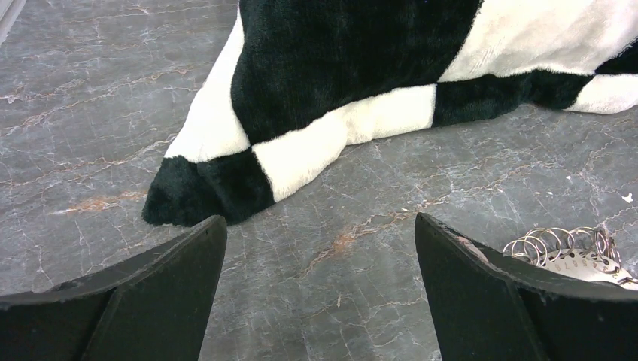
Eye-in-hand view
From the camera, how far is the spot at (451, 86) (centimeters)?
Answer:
The camera sees the spot at (451, 86) at a depth of 23.3 centimeters.
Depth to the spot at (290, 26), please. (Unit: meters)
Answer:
The spot at (290, 26) has a depth from the camera of 0.166 meters.
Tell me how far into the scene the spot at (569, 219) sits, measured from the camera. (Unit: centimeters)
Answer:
Looking through the camera, the spot at (569, 219) is about 23.7 centimeters away.
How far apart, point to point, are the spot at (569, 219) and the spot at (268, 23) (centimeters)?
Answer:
As the crow flies, the spot at (569, 219) to the spot at (268, 23) is 24.7 centimeters.
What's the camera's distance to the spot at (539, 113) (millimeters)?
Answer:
The distance from the camera to the spot at (539, 113) is 291 millimeters.
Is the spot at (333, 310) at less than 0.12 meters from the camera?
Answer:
no
